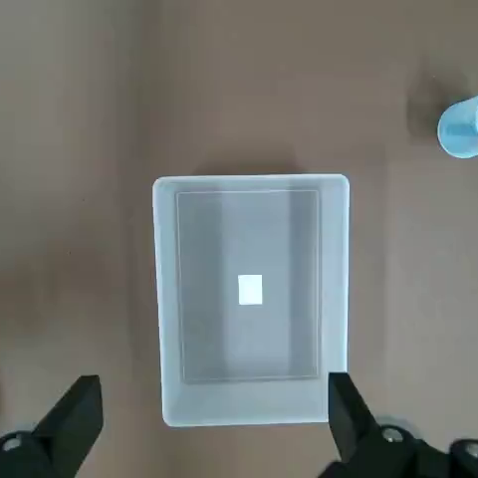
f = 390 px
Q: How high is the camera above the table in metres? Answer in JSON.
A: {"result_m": 0.569}
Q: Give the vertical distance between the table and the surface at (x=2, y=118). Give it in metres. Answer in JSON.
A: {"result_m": 0.000}
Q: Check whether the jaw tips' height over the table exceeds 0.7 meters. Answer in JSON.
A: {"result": false}
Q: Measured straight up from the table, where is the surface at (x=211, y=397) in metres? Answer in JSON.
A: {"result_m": 0.032}
